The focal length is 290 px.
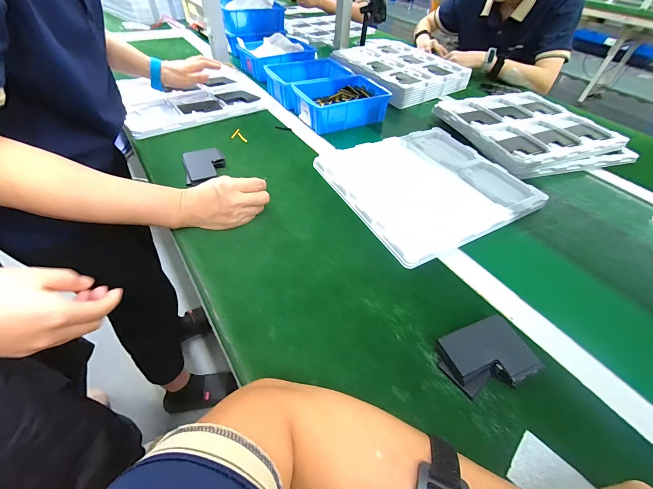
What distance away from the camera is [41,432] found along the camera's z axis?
1.473 feet

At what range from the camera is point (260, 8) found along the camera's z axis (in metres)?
0.872

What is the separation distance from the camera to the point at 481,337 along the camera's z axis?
318mm

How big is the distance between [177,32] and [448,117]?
0.967 m

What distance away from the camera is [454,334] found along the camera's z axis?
31.5 cm

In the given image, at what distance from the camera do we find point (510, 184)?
53.0 cm

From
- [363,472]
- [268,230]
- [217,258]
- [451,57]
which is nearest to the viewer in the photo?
[363,472]

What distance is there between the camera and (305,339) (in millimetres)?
330

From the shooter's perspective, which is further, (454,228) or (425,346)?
(454,228)

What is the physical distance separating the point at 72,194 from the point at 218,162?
22.9cm

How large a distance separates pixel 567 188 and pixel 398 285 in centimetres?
43.7

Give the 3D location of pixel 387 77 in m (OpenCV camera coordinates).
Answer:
(0.161, -0.441, 0.779)

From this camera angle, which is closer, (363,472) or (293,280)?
(363,472)

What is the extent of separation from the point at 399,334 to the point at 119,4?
140.3cm

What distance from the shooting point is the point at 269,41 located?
2.772 ft

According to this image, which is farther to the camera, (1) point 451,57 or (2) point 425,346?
(1) point 451,57

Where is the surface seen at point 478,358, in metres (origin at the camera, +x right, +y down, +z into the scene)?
(0.159, 0.120, 0.308)

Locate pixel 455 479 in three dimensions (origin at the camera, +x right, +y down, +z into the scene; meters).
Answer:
(0.090, 0.164, 0.205)

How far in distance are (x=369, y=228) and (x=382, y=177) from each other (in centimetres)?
12.8

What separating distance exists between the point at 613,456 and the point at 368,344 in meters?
0.261

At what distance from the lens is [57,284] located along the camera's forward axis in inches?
9.95

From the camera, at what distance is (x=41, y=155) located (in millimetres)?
308

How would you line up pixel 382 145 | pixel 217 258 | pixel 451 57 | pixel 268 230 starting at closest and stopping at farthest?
pixel 217 258, pixel 268 230, pixel 382 145, pixel 451 57
